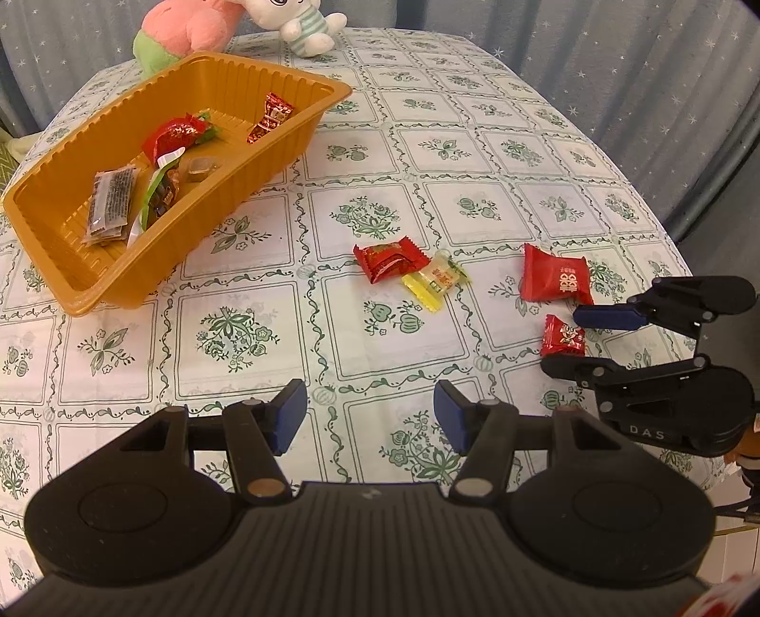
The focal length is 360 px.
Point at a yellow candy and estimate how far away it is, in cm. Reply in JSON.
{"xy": [428, 284], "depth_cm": 23.4}
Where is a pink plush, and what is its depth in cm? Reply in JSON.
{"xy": [185, 26], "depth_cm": 29.8}
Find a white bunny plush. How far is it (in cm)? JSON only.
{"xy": [302, 26], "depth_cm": 38.6}
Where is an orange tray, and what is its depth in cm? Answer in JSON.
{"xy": [130, 271], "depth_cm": 17.1}
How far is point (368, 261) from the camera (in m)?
0.231
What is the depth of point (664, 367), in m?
0.137
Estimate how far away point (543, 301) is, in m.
0.247
